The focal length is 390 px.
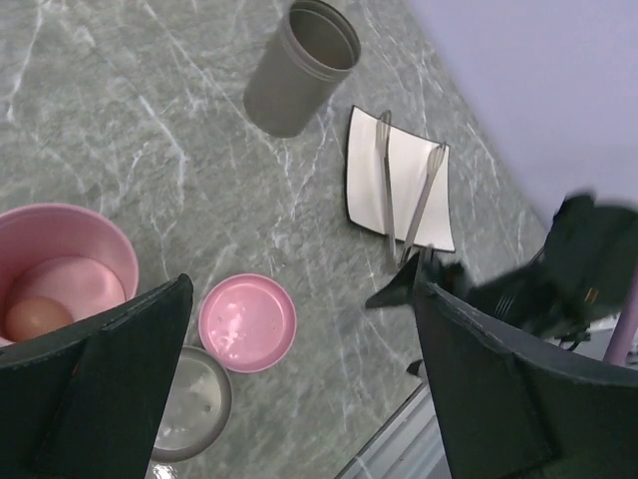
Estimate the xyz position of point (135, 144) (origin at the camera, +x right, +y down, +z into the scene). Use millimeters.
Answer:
(-225, -120, 477)

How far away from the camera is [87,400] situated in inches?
3.31

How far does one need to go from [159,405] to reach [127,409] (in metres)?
0.021

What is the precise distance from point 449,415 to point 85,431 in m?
0.092

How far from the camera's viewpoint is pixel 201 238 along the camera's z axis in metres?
0.482

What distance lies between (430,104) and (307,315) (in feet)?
1.699

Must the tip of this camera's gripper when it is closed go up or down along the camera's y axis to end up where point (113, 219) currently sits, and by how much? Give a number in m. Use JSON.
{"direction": "up", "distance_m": 0.044}

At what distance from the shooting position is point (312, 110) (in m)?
0.537

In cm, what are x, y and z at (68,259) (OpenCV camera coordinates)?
(-26.0, 1.9, 40.3)

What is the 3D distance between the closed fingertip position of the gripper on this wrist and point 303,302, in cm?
37.8

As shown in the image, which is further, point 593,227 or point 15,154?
point 15,154

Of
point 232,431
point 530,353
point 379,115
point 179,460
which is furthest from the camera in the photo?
point 379,115

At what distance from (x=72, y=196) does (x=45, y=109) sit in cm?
10.8

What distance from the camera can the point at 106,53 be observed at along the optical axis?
49.3 centimetres

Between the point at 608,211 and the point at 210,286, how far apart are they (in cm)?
39.3

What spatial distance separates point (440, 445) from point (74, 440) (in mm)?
584

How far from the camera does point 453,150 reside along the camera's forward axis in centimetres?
77.5

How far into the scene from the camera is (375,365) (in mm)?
546

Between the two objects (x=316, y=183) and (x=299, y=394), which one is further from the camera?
(x=316, y=183)

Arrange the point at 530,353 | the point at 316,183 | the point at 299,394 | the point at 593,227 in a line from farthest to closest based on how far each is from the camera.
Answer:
the point at 316,183 > the point at 299,394 > the point at 593,227 > the point at 530,353

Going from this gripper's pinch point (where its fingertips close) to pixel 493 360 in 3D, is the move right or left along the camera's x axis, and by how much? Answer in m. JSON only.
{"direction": "right", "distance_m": 0.044}

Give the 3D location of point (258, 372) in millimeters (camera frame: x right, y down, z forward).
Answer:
(-71, 157, 467)

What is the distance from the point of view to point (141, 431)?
109 mm

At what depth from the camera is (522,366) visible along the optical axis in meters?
0.073

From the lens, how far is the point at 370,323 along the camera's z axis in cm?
56.3

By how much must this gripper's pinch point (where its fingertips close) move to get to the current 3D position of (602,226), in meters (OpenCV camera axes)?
(0.176, -0.027, 0.081)

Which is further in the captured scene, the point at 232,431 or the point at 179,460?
the point at 232,431
